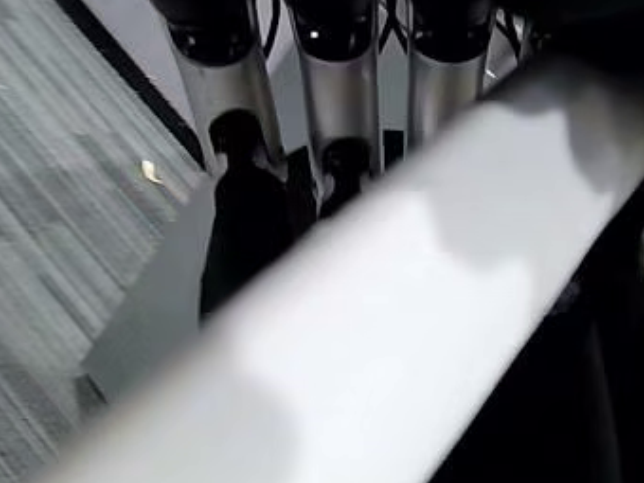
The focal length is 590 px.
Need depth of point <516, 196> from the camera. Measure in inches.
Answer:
roughly 2.4 inches
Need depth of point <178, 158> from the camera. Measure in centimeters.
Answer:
roughly 139.5 centimeters
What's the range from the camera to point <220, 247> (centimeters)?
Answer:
roughly 11.1 centimeters
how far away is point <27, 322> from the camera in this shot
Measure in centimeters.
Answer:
roughly 92.4 centimeters
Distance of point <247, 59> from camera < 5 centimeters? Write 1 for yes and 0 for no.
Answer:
0
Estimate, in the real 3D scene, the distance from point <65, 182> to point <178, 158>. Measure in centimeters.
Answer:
roughly 28.2 centimeters
